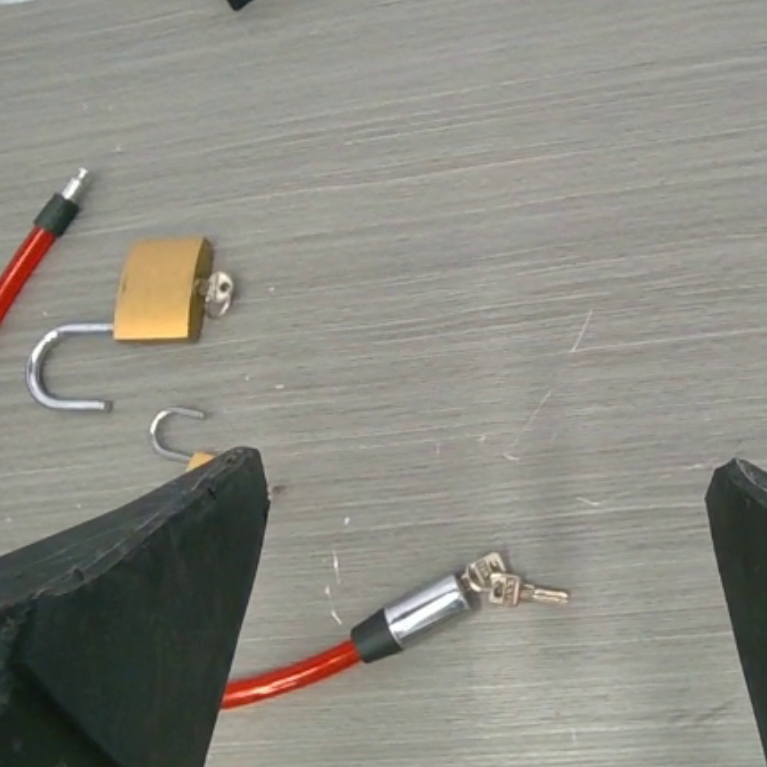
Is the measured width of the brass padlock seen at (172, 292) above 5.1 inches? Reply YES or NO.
NO
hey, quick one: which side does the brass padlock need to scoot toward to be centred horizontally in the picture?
right
